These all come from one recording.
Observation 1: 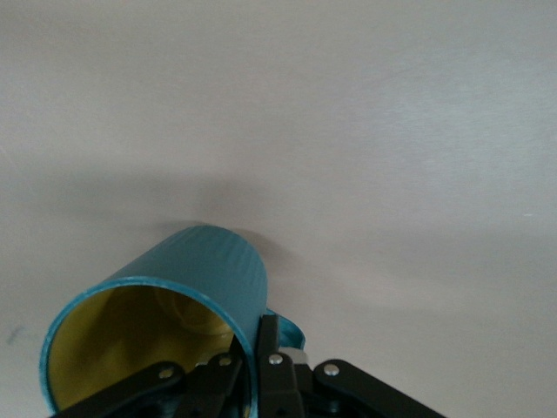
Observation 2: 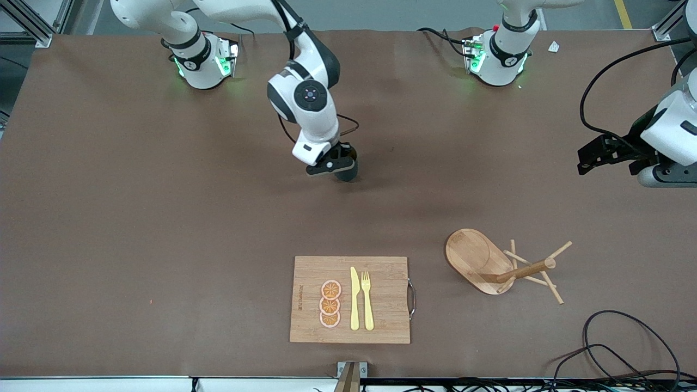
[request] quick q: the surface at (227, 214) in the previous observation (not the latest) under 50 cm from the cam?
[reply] yes
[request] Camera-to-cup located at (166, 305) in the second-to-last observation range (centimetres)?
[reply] ~21.0 cm
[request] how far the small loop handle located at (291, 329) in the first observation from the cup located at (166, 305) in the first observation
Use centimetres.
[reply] ~8.0 cm
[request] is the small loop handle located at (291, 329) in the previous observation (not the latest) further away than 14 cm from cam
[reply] yes
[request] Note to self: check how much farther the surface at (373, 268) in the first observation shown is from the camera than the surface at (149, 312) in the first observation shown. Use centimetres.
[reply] ~3.5 cm
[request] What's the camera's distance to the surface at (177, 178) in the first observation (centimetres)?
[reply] ~22.9 cm
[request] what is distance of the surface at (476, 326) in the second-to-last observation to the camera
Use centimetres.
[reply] ~23.3 cm
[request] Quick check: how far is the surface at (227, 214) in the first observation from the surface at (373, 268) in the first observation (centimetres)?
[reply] ~10.7 cm
